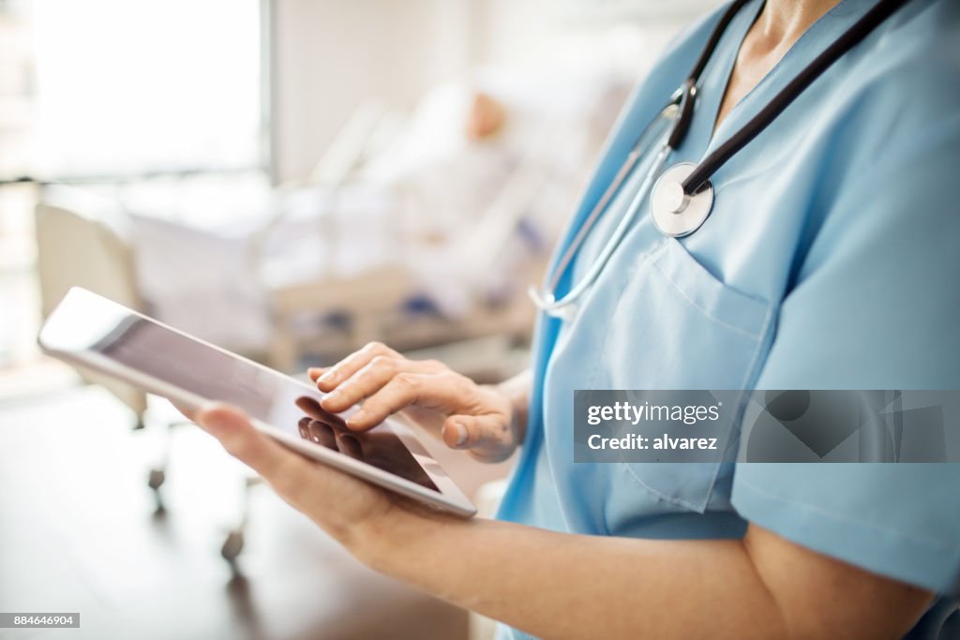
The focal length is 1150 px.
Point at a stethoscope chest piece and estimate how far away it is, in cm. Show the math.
Location: (679, 202)
Edge pixels: (678, 237), (681, 162)
Size in pixels = √((681 − 678)² + (237 − 162)²) = 75 px
Real size ≈ 4.1 cm
Distance from the camera = focal length × real size / size in pixels = 1150 × 4.1 / 75 = 62.9 cm
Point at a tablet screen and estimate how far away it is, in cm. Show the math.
Location: (238, 386)
Edge pixels: (74, 314), (437, 489)
Size in pixels = √((437 − 74)² + (489 − 314)²) = 403 px
Real size ≈ 20.3 cm
Distance from the camera = focal length × real size / size in pixels = 1150 × 20.3 / 403 = 57.9 cm
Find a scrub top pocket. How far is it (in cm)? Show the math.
Location: (679, 357)
Edge pixels: (662, 507), (682, 245)
Size in pixels = √((682 − 662)² + (507 − 245)²) = 263 px
Real size ≈ 14.1 cm
Distance from the camera = focal length × real size / size in pixels = 1150 × 14.1 / 263 = 61.7 cm
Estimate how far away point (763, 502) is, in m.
0.549
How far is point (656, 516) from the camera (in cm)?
64.7
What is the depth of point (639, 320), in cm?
64.6
